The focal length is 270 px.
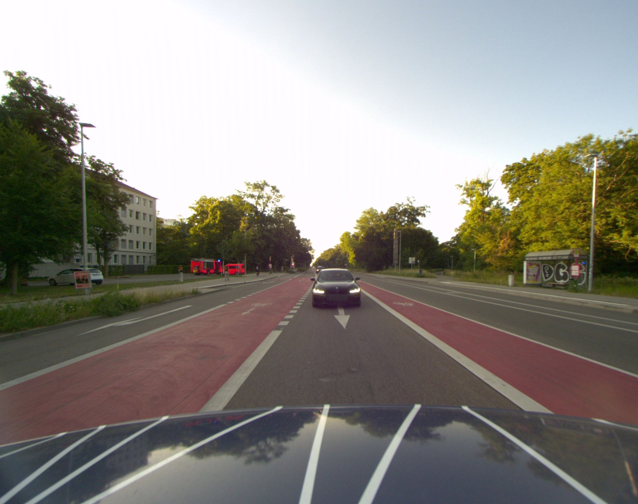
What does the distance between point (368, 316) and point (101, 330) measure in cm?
799

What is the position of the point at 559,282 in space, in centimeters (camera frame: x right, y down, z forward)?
(1877, 239, 2019)

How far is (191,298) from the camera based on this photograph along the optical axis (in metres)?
14.9

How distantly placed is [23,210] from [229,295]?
34.4 feet

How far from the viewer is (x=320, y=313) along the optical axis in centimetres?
939

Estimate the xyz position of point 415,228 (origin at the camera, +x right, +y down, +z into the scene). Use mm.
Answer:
(25933, -6095, 71296)

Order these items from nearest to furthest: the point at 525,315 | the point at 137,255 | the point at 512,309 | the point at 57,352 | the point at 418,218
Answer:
the point at 57,352 → the point at 525,315 → the point at 512,309 → the point at 137,255 → the point at 418,218

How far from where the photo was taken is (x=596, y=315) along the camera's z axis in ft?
32.2

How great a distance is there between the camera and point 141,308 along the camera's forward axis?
437 inches

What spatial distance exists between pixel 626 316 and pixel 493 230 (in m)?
33.8

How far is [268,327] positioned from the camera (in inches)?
293

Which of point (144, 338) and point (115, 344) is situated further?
point (144, 338)

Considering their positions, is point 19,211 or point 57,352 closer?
point 57,352

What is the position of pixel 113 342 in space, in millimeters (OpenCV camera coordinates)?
(-4951, 2191, 6518)

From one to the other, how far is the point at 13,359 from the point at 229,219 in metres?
63.1

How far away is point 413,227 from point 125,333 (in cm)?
7111

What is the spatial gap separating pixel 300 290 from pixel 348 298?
31.4 feet

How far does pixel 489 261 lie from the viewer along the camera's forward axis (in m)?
38.4

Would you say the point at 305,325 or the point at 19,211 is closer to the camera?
the point at 305,325

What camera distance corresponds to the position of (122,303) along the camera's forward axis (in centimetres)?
1042

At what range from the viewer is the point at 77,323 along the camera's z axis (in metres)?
8.39

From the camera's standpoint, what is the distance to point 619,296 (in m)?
14.4

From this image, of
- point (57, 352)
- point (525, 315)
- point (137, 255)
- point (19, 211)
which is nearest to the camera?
point (57, 352)
